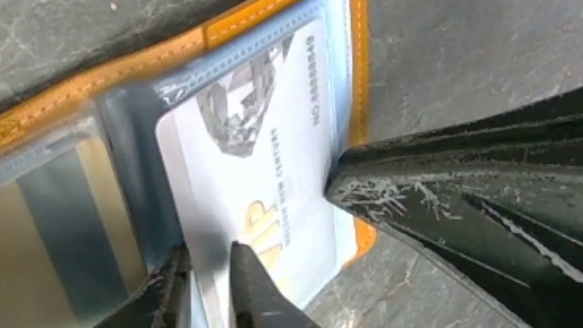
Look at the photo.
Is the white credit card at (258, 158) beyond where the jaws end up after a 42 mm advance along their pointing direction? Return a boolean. False
